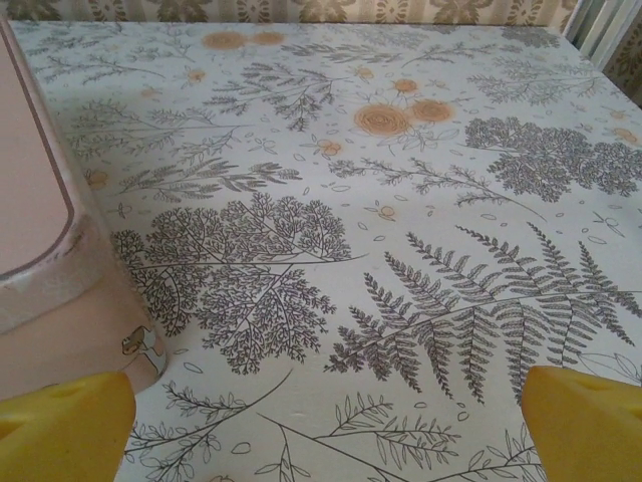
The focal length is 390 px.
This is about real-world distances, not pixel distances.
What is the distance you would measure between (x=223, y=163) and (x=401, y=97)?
15.2 cm

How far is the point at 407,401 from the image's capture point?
6.23 inches

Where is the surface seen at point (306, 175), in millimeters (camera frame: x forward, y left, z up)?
(244, 11, 41)

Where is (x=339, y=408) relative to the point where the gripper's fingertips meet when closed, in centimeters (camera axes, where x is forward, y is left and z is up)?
(6.2, -0.5, -3.1)

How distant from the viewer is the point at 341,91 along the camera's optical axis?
12.20 inches

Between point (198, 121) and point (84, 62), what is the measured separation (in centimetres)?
13.7

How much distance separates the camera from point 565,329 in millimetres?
182

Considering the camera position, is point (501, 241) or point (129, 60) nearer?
point (501, 241)

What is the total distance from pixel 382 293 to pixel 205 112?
0.190 meters

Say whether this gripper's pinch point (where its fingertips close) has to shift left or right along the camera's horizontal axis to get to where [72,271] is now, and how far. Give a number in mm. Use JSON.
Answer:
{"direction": "left", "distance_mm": 65}

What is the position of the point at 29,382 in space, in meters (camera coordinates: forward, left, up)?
(0.114, 0.086, -0.041)

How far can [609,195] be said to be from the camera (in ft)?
0.798

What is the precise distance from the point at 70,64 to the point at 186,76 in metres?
0.100

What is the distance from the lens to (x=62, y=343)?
111 millimetres

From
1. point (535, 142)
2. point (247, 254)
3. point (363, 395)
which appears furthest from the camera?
point (535, 142)

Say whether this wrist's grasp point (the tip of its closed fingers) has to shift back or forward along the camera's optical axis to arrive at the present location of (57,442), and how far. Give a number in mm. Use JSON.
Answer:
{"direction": "back", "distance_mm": 25}

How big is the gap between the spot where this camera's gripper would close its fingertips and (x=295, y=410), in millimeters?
70

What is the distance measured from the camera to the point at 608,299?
0.634 ft

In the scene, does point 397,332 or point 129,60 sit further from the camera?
point 129,60

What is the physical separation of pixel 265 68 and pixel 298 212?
17.0 centimetres

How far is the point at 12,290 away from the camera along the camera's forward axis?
9.0 cm

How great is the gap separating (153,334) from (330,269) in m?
0.088

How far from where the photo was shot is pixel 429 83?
323 mm

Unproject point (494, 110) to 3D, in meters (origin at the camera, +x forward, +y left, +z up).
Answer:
(0.301, -0.131, 0.100)

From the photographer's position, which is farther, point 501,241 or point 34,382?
point 501,241

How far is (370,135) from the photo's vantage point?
274 mm

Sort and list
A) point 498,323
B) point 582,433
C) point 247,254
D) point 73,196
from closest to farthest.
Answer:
1. point 582,433
2. point 73,196
3. point 498,323
4. point 247,254
